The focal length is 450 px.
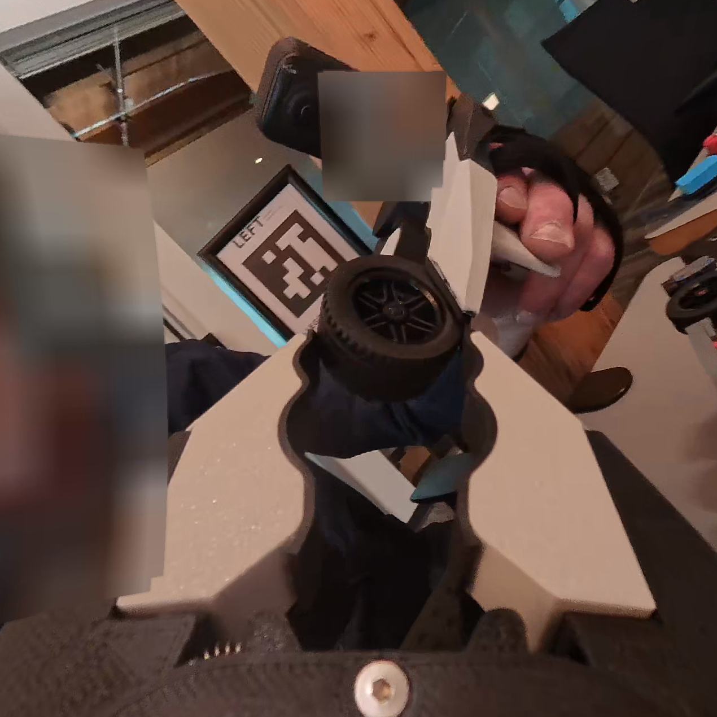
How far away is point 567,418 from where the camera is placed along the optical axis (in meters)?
0.092

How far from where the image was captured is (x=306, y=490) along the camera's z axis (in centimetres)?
7.8

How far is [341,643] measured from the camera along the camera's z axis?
0.401m

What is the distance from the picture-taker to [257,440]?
0.295ft

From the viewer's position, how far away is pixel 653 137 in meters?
1.038

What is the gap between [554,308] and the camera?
22.8cm

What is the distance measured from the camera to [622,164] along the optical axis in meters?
3.424

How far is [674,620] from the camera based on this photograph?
0.184 feet

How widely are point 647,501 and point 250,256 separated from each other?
0.898 meters

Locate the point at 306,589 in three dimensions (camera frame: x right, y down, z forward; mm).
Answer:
(-46, 213, 410)

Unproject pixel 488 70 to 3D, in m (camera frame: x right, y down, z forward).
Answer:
(1.006, -2.187, 3.526)

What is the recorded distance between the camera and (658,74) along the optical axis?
111.1cm

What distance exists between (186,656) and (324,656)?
0.018 metres

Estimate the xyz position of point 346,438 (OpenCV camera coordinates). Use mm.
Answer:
(-12, 98, 537)
